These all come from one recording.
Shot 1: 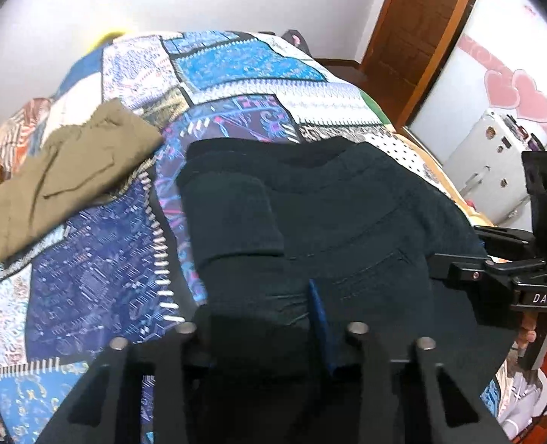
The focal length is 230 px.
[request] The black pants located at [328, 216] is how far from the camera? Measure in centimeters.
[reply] 14.9 cm.
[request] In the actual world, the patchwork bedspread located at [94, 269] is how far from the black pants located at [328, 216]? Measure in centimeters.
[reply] 22.1 cm.
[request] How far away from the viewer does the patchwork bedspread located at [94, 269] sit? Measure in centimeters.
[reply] 17.6 cm.
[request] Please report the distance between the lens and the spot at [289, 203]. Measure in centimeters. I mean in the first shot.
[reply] 14.8 cm.
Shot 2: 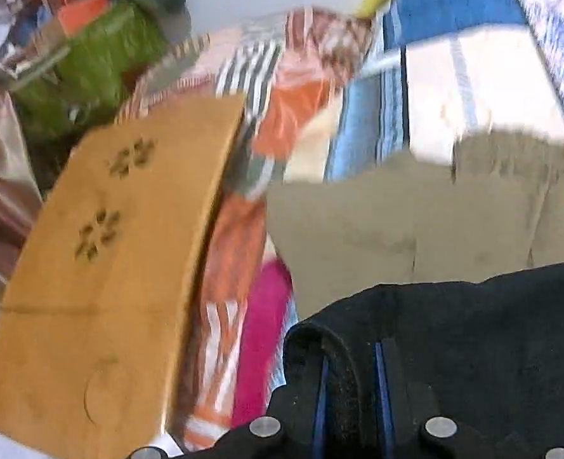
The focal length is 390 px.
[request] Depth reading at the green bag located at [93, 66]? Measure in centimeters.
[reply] 101.1 cm.
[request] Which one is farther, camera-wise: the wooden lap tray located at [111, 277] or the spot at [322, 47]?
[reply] The spot at [322, 47].
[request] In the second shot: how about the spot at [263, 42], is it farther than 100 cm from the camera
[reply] Nope.
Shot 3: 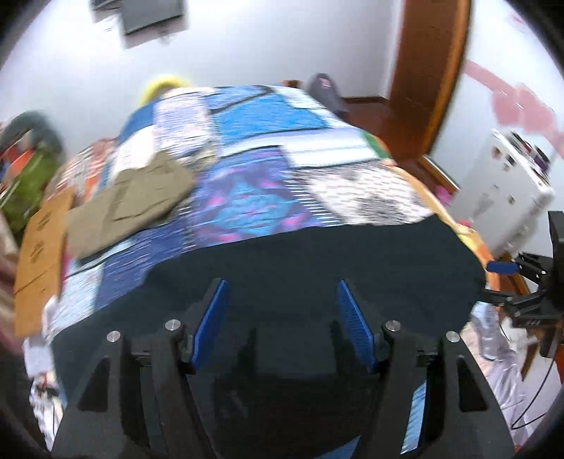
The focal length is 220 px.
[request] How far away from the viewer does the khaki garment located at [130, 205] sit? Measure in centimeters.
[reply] 33.8 cm.
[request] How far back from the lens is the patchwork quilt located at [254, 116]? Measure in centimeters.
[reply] 49.6 cm.
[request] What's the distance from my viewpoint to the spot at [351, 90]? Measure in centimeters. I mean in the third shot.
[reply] 172.1 cm.
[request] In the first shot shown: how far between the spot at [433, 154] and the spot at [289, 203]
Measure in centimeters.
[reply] 141.6 cm.
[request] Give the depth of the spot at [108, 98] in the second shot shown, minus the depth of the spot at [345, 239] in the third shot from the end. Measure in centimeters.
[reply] 95.4 cm.
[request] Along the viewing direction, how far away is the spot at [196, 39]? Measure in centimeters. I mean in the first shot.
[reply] 45.3 cm.
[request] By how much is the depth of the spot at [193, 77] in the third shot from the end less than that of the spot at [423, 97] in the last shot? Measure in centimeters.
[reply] 101.8 cm.
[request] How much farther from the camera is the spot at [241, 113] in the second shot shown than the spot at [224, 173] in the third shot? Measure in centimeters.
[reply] 16.5 cm.
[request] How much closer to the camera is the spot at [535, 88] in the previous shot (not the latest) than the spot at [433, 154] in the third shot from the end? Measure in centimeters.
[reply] 79.6 cm.
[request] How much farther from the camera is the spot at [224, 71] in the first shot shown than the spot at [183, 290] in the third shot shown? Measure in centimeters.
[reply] 14.9 cm.
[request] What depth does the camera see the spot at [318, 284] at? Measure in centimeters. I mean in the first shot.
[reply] 10.8 cm.
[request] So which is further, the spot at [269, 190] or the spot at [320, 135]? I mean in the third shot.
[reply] The spot at [320, 135].
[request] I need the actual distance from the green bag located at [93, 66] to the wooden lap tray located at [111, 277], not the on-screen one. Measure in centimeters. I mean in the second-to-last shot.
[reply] 91.4 cm.
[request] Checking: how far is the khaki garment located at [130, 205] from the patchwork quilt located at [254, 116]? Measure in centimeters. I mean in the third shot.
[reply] 36.0 cm.
